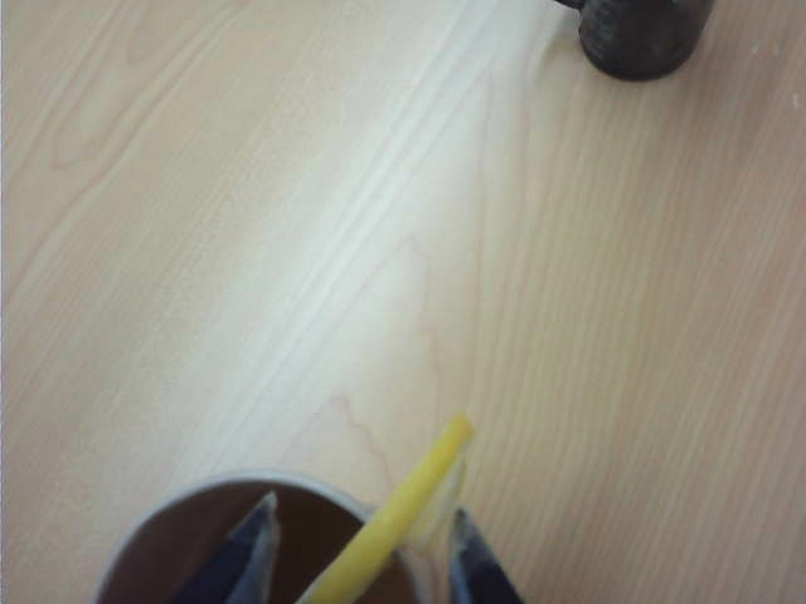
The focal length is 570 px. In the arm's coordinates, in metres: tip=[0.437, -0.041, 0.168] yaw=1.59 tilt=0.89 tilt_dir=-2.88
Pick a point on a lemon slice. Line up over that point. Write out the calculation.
Lemon slice: pixel (350, 573)
Where the gripper would land: (357, 532)
Gap right in the picture ≈ 0.003 m
Gap up in the picture ≈ -0.005 m
Picture right, in the arm's axes = (cos(yaw), sin(yaw)) = (cos(1.59), sin(1.59)) = (-0.019, 1.000)
Picture up, in the arm's axes = (-sin(yaw), cos(yaw)) = (-1.000, -0.019)
Move = gap right × picture right + gap up × picture up = 0.003 × (-0.019, 1.000) + (-0.005) × (-1.000, -0.019) = (0.005, 0.003) m
Goal = tip + move = (0.437, -0.041) + (0.005, 0.003) = (0.442, -0.038) m
Length of the move = √(0.005² + 0.003²) = 0.006 m
Lined up already (within 0.02 m)? 0.006 < 0.02, so yes
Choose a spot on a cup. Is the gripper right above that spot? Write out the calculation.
Cup: pixel (183, 531)
Where the gripper would land: (357, 532)
Gap right in the picture ≈ -0.054 m
Gap up in the picture ≈ -0.002 m
Picture right, in the arm's axes = (cos(yaw), sin(yaw)) = (cos(1.59), sin(1.59)) = (-0.019, 1.000)
Picture up, in the arm's axes = (-sin(yaw), cos(yaw)) = (-1.000, -0.019)
Move = gap right × picture right + gap up × picture up = -0.054 × (-0.019, 1.000) + (-0.002) × (-1.000, -0.019) = (0.003, -0.054) m
Goal = tip + move = (0.437, -0.041) + (0.003, -0.054) = (0.440, -0.095) m
Length of the move = √(0.003² + (-0.054)²) = 0.054 m
Lined up (within 0.02 m)? 0.054 ≥ 0.02, so no
